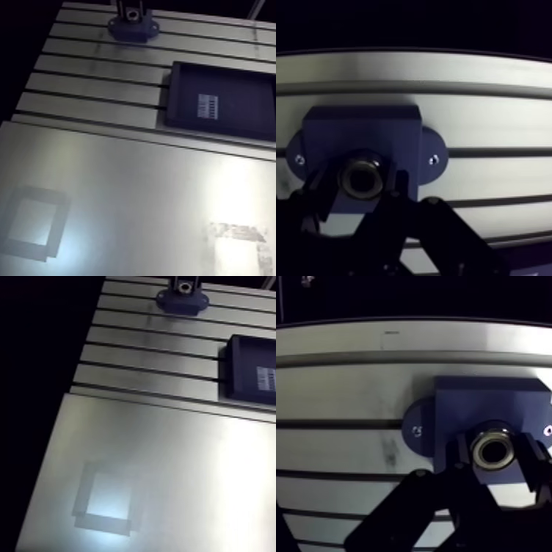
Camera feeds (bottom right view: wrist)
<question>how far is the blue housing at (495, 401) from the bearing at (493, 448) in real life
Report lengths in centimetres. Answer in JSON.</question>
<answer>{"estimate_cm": 3.1}</answer>
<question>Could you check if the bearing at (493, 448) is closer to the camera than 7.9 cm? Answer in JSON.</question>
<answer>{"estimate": false}</answer>
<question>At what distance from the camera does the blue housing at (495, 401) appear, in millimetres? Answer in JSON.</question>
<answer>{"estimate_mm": 168}</answer>
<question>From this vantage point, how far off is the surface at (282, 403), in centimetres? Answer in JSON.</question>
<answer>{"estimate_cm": 20.0}</answer>
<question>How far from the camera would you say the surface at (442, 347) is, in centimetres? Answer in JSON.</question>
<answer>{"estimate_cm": 17.8}</answer>
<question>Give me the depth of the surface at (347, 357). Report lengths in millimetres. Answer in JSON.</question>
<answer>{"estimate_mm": 190}</answer>
